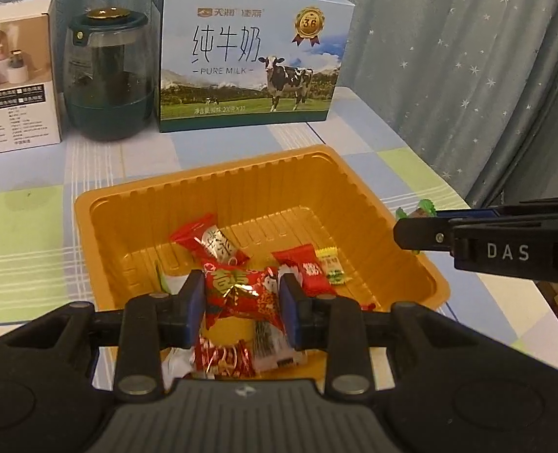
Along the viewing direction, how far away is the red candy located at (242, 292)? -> 14.7 cm
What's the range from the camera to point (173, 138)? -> 47.0 cm
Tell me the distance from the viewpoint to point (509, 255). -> 12.8 cm
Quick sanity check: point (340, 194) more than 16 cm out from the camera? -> yes
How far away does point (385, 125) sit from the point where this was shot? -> 61.7 cm
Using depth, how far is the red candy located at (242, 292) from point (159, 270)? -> 17.1 cm
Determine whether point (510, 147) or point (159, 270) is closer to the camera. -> point (159, 270)
